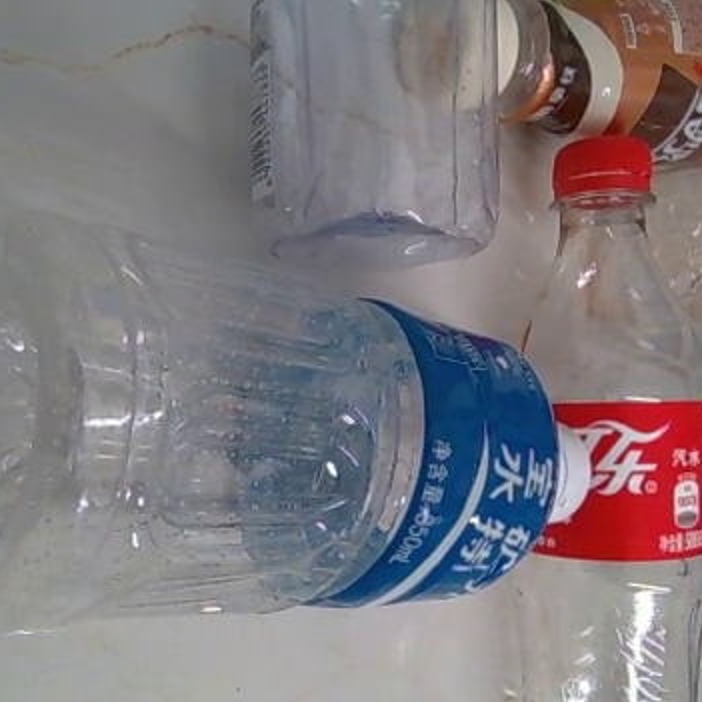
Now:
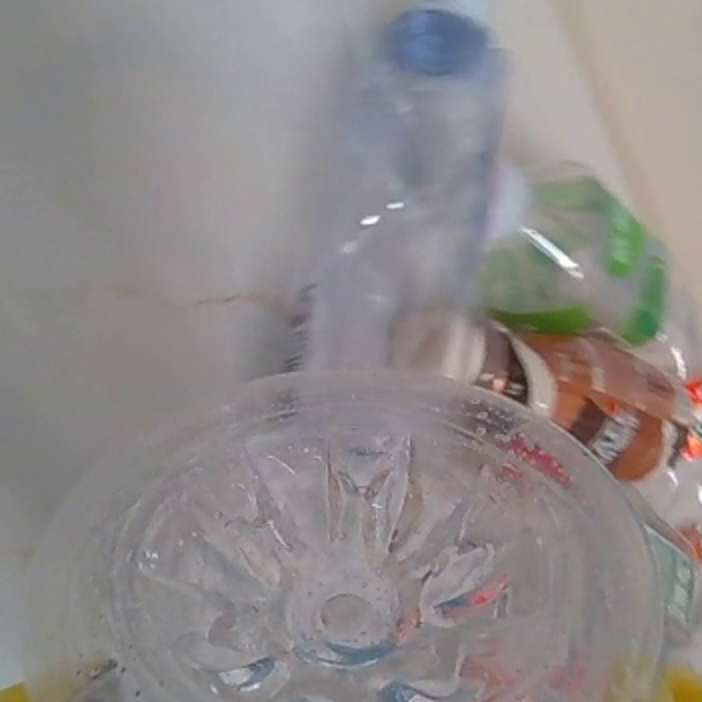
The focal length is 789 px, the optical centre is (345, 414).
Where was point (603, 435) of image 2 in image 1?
[690, 111]
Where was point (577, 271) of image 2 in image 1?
out of view
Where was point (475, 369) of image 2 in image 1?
[509, 60]
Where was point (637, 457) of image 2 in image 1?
out of view
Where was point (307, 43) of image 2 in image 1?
out of view
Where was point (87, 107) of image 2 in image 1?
out of view
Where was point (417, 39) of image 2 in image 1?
out of view
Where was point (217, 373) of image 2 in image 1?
[170, 146]
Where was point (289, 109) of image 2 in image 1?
out of view
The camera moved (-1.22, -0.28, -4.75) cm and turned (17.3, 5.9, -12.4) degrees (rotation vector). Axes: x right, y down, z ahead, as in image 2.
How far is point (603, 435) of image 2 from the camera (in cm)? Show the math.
Match in image 1: (690, 111)
Lens distortion: small
With the camera's turn undone = (690, 111) rotated by (-17.3, -5.9, 12.4) degrees = (609, 432)
Shift in x = 609 - 603 = 6 px, too small to triangulate
Estimated depth ≈ 32.4 cm
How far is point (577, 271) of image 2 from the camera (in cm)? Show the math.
Match in image 1: out of view, so can't triangulate
Estimated depth ≈ 31.6 cm
